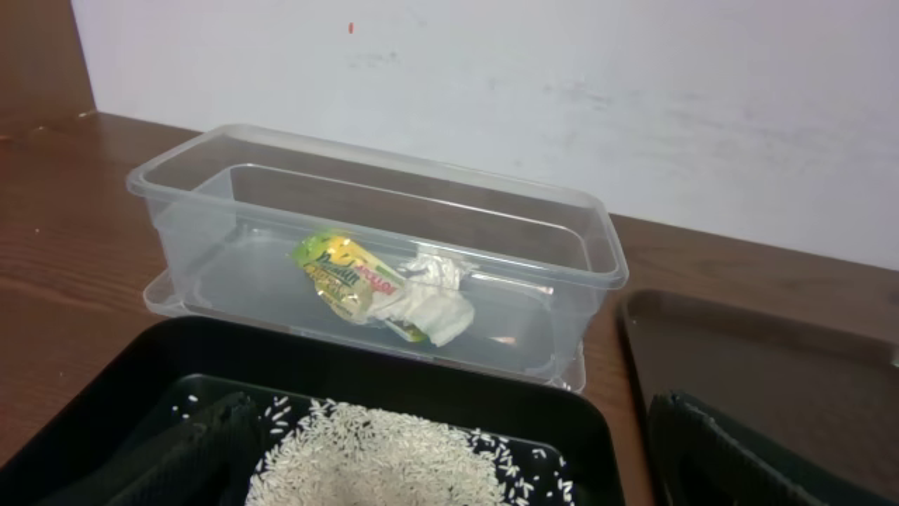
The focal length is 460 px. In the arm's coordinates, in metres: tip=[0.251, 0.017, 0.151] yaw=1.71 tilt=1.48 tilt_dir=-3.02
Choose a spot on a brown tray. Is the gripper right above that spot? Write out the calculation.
Brown tray: pixel (801, 378)
Going straight down, the gripper lands: below the image
Offset right in the image ≈ 0.328 m
Offset up in the image ≈ 0.208 m
Image right, in the arm's axes = (cos(yaw), sin(yaw)) = (cos(1.71), sin(1.71)) = (-0.139, 0.990)
Image up, in the arm's axes = (-sin(yaw), cos(yaw)) = (-0.990, -0.139)
Move = offset right × image right + offset up × image up = 0.328 × (-0.139, 0.990) + 0.208 × (-0.990, -0.139) = (-0.252, 0.296) m
Goal = tip + move = (0.251, 0.017) + (-0.252, 0.296) = (-0.001, 0.313) m
Distance to move = √((-0.252)² + 0.296²) = 0.389 m
Lined up (within 0.02 m)? 0.389 ≥ 0.02, so no
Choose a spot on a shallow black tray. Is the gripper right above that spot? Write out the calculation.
Shallow black tray: pixel (201, 357)
Going straight down, the gripper lands: below the image
Offset right in the image ≈ -0.131 m
Offset up in the image ≈ 0.141 m
Image right, in the arm's axes = (cos(yaw), sin(yaw)) = (cos(1.71), sin(1.71)) = (-0.139, 0.990)
Image up, in the arm's axes = (-sin(yaw), cos(yaw)) = (-0.990, -0.139)
Move = offset right × image right + offset up × image up = -0.131 × (-0.139, 0.990) + 0.141 × (-0.990, -0.139) = (-0.121, -0.149) m
Goal = tip + move = (0.251, 0.017) + (-0.121, -0.149) = (0.130, -0.132) m
Distance to move = √((-0.121)² + (-0.149)²) = 0.192 m
Lined up (within 0.02 m)? 0.192 ≥ 0.02, so no
